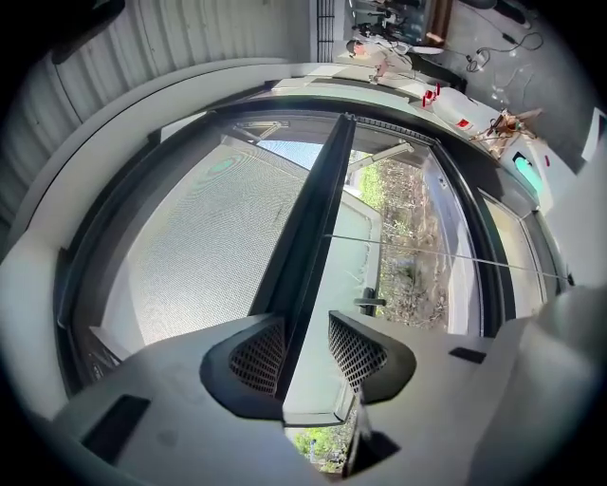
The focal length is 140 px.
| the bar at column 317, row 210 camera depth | 0.13 metres. |
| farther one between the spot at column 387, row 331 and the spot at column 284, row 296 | The spot at column 284, row 296. |
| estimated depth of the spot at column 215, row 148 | 0.46 metres. |
